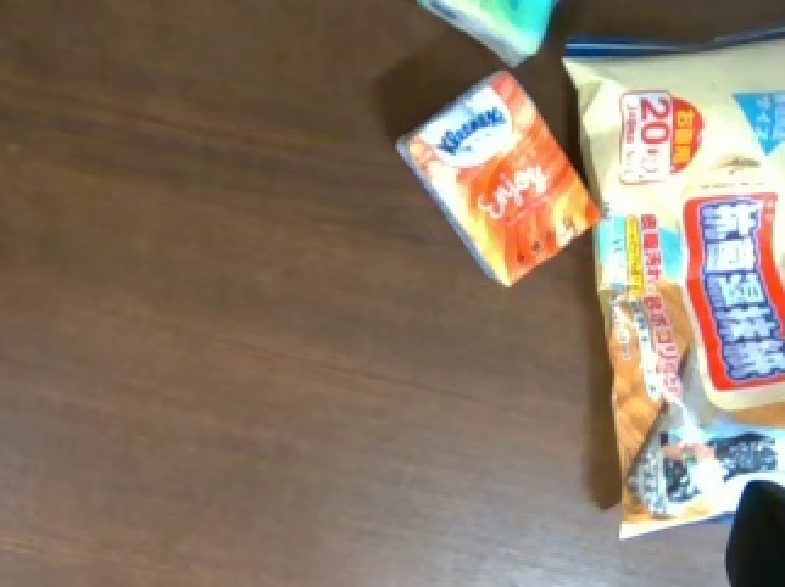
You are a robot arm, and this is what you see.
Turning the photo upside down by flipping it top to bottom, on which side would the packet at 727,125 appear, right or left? right
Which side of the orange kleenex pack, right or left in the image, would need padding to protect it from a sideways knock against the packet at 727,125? right
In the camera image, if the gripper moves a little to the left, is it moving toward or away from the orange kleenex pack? away from
